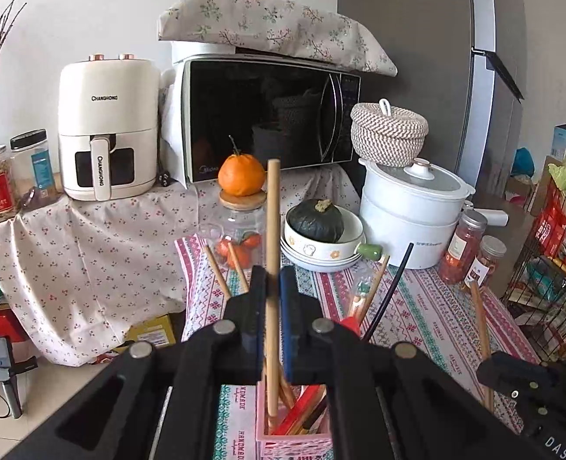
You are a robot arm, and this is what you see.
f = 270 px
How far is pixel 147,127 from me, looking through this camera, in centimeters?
47
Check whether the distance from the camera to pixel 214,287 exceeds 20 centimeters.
Yes.
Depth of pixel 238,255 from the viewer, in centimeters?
47
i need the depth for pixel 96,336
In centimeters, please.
45
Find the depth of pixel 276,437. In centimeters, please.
16
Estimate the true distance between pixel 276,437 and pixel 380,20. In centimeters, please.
101
